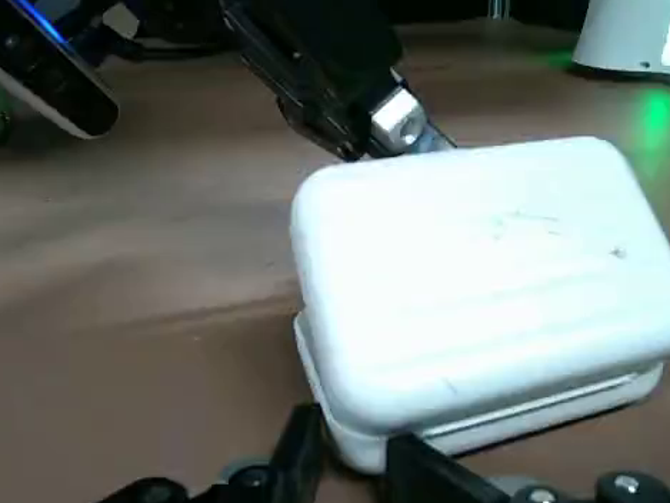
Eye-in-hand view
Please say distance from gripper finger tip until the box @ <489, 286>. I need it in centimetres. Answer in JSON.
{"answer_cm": 5.5}

